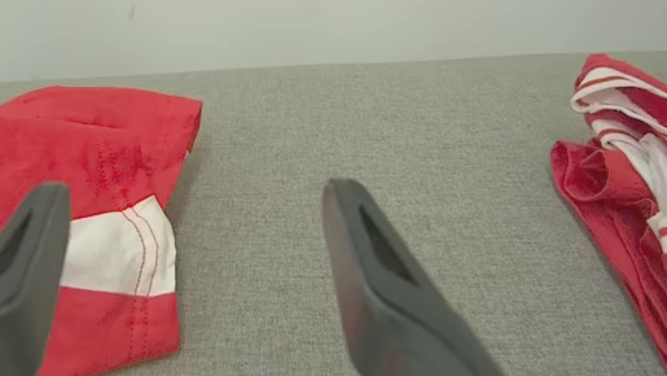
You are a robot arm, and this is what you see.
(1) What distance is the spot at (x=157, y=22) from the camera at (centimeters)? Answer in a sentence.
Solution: The depth of the spot at (x=157, y=22) is 62.7 centimeters.
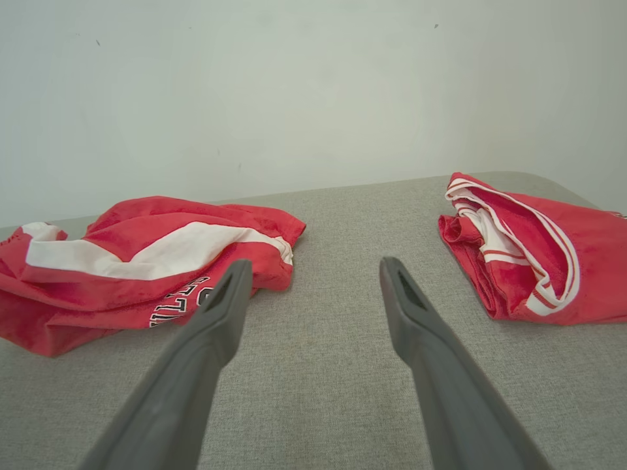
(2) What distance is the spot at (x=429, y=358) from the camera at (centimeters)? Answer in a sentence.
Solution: The depth of the spot at (x=429, y=358) is 7.2 centimeters.
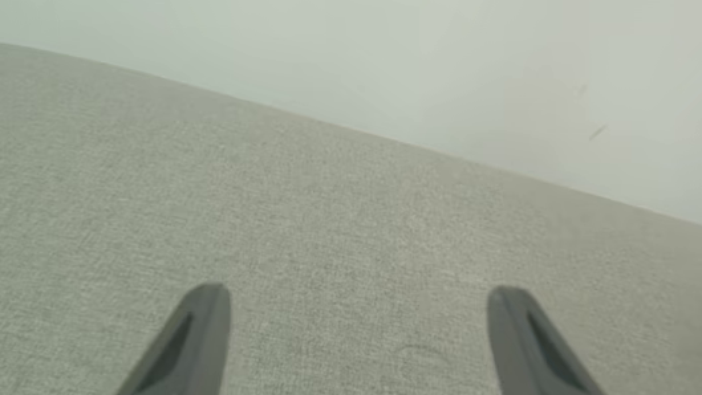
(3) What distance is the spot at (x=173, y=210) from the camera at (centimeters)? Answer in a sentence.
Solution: The depth of the spot at (x=173, y=210) is 30.2 centimeters.
